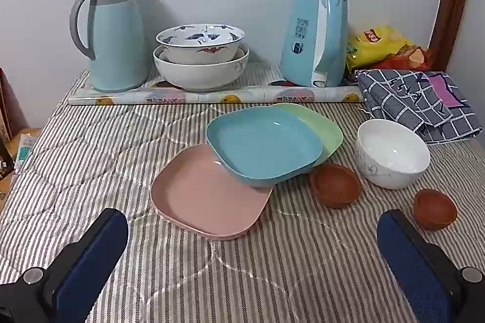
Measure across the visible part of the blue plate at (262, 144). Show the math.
True span ≈ 13.5 cm
Edges: (220, 158), (311, 128)
Span in pixels = √((311 − 220)² + (158 − 128)²) = 96 px
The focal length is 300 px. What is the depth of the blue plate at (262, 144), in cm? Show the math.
Distance = focal length × true span / span in pixels = 300 × 13.5 / 96 = 42.2 cm
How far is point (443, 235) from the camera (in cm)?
34.1
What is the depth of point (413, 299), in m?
0.076
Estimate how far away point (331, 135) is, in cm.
48.0
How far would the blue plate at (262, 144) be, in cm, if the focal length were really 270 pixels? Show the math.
Distance = focal length × true span / span in pixels = 270 × 13.5 / 96 = 38.0 cm
